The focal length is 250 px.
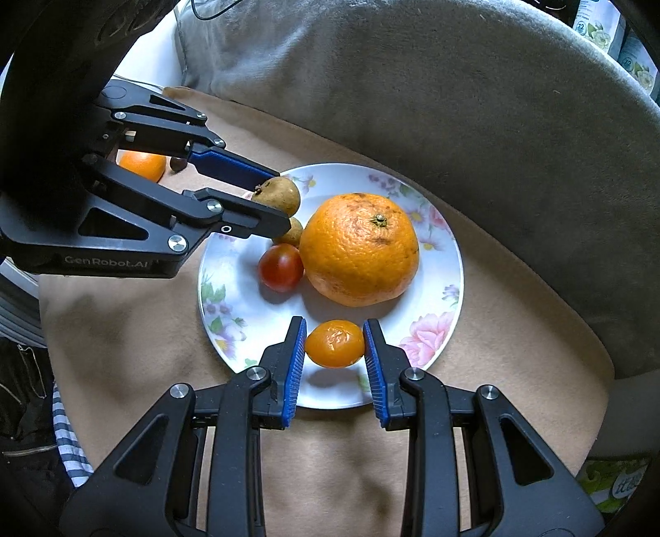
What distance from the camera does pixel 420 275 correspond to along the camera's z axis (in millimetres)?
165

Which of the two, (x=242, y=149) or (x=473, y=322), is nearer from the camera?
(x=473, y=322)

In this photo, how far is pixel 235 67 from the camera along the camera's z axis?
22.7 centimetres

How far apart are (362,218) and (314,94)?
0.14 metres

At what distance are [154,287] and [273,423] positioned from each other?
0.19 meters

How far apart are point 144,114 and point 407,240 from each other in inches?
6.78

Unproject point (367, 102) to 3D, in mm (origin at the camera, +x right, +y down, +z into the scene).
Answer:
(28, -122, 167)

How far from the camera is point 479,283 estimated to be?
16.7cm

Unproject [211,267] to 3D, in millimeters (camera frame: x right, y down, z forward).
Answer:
(-84, 4, 165)

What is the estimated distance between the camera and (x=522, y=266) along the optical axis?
0.540 ft

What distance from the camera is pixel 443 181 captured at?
0.18m

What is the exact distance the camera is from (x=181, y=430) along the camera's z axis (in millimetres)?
51

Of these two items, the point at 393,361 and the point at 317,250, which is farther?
the point at 317,250

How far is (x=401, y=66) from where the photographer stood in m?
0.13

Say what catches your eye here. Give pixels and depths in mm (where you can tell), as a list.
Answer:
- small red tomato [281, 266]: 163 mm
- tan cloth [124, 330]: 167 mm
- floral plate [448, 264]: 156 mm
- brownish fruit [291, 232]
- small kumquat [335, 344]: 111 mm
- large orange [359, 248]: 131 mm

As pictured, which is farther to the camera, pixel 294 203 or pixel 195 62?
pixel 195 62

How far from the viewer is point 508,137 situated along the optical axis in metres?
0.11

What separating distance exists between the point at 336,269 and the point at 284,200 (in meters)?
0.05
